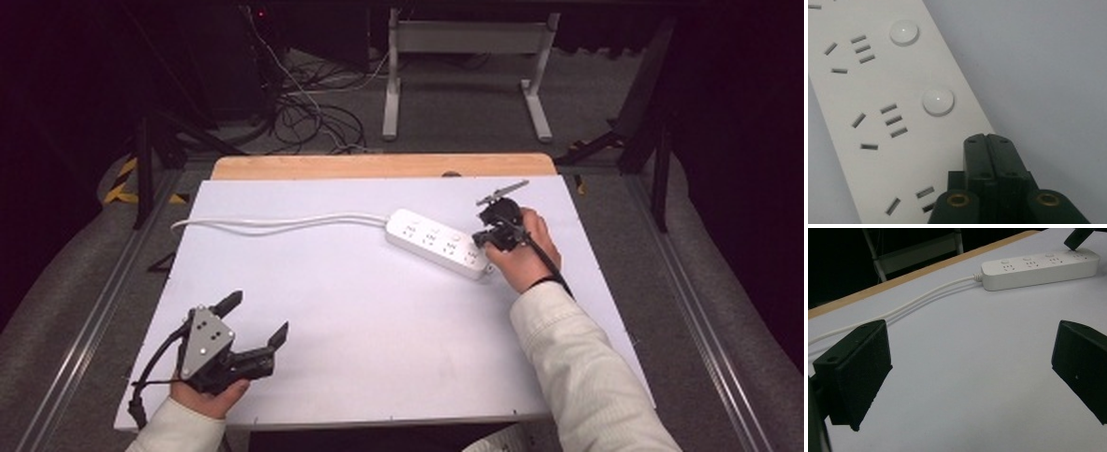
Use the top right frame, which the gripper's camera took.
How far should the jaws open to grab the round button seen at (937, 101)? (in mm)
about 14 mm
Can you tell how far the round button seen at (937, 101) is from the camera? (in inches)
about 5 in
